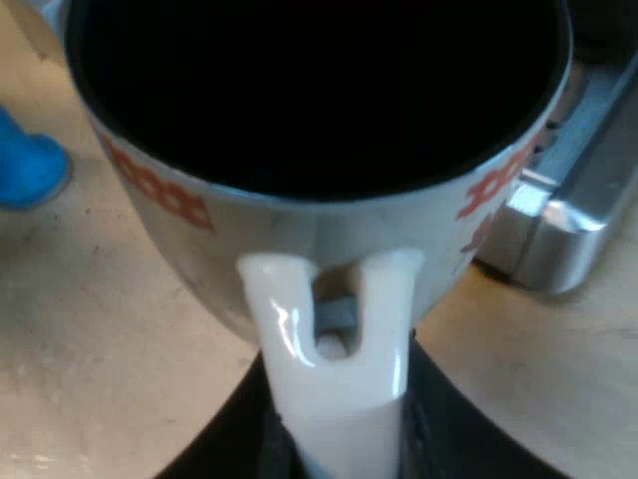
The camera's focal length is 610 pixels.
Camera-to-table at (90, 329) range?
a: 14.4 cm
b: 66.8 cm
c: 31.1 cm
-> c
the blue tamper at (25, 165) vs the espresso machine at (568, 220), which is further away
a: the blue tamper
b: the espresso machine
-> a
Find the distance between the spot at pixel (133, 321) and the camera.
a: 7.5 cm
b: 63.2 cm
c: 15.3 cm
d: 31.1 cm
-> d
From the camera, how far is the spot at pixel (62, 182)?
a: 69.7 cm
b: 137.5 cm
c: 35.4 cm
-> c
between the spot at pixel (21, 340) and the spot at pixel (540, 404) which is further from camera
a: the spot at pixel (540, 404)
b: the spot at pixel (21, 340)
-> b
what is distance of the spot at pixel (589, 31) to the camera
a: 22.5 cm
b: 31.6 cm
c: 44.4 cm
-> b
